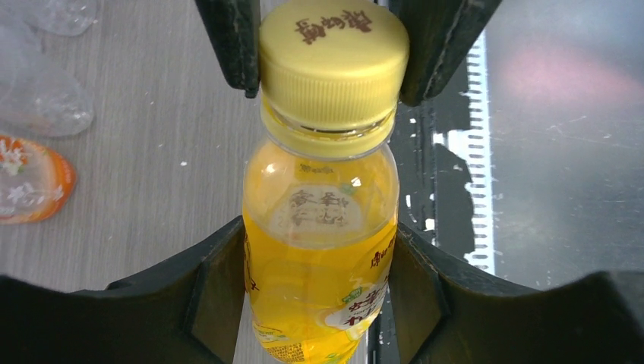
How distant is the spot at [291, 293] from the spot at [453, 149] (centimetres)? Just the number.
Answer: 30.6
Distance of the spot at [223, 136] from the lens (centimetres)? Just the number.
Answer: 33.3
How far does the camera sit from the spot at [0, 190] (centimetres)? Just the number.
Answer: 23.0
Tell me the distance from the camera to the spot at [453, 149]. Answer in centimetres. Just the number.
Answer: 36.1
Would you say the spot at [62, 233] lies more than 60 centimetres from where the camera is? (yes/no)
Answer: no
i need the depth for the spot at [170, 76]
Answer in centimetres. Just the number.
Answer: 33.3
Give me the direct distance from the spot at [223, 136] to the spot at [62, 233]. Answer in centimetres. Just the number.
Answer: 17.3
